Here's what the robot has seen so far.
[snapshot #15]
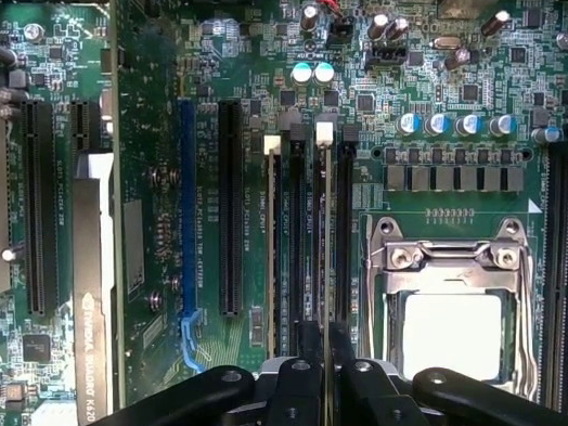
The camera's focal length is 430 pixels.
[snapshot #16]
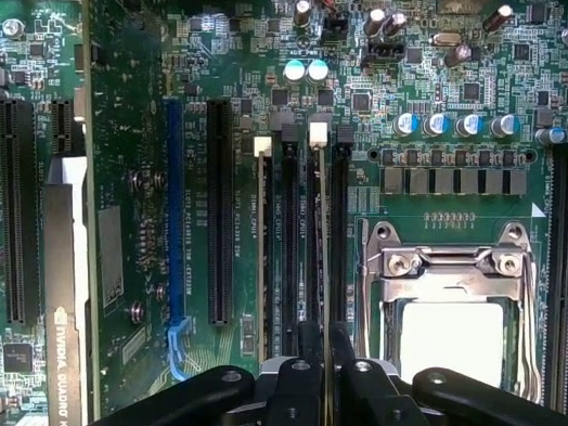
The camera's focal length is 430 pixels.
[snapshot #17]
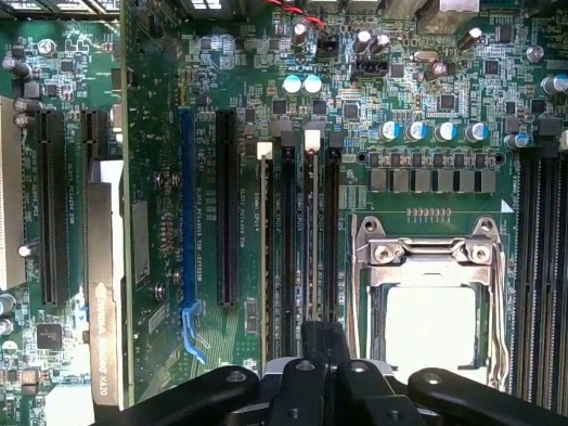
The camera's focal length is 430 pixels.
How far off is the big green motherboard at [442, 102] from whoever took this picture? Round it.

8 inches

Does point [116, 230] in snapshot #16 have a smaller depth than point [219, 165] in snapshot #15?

Yes

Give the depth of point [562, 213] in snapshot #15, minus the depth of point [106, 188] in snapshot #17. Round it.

2 inches

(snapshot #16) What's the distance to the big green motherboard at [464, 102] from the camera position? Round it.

7 inches

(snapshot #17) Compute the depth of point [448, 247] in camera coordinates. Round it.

8 inches

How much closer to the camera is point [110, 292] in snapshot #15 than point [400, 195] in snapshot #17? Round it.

3 inches

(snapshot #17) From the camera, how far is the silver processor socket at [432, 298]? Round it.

8 inches

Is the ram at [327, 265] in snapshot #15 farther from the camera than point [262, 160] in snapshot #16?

Yes

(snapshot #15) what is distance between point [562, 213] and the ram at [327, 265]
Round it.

4 inches

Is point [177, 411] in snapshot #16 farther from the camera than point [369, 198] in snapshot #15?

No

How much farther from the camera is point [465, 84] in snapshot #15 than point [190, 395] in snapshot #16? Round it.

4 inches

